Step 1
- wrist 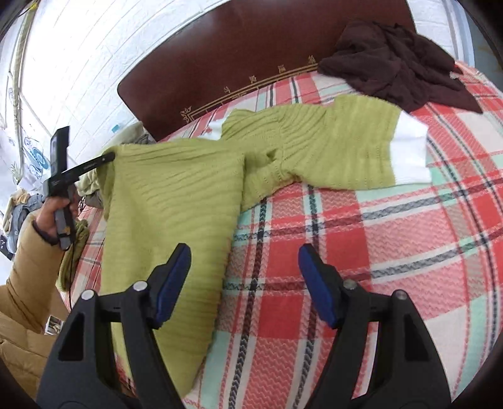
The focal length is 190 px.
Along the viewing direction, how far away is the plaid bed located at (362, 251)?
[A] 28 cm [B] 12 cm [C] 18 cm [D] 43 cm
B
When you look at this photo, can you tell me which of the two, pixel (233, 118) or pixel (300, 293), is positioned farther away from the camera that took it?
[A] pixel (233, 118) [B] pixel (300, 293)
A
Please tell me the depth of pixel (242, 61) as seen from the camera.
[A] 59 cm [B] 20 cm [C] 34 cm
C
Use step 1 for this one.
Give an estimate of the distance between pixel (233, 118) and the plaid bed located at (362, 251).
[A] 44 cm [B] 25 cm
B
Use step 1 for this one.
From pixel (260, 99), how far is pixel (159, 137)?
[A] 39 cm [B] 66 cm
A
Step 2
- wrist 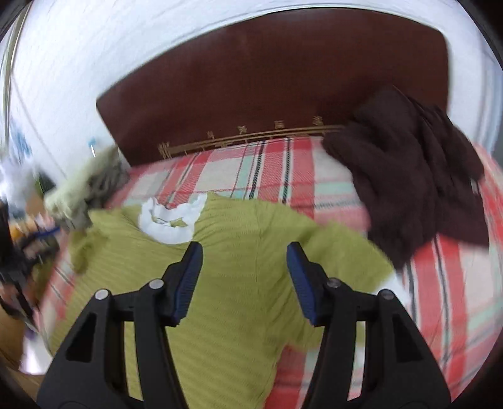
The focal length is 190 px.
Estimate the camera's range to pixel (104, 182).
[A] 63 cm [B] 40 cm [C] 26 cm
B
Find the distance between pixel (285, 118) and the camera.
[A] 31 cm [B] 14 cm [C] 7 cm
A
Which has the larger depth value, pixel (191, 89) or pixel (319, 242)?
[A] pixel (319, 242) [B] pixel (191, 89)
B
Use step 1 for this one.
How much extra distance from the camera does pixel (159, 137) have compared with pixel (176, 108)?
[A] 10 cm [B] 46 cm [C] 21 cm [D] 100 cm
A
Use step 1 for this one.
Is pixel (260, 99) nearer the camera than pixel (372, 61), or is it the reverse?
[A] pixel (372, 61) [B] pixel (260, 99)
A
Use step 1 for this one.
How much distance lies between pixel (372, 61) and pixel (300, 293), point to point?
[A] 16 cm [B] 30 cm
B
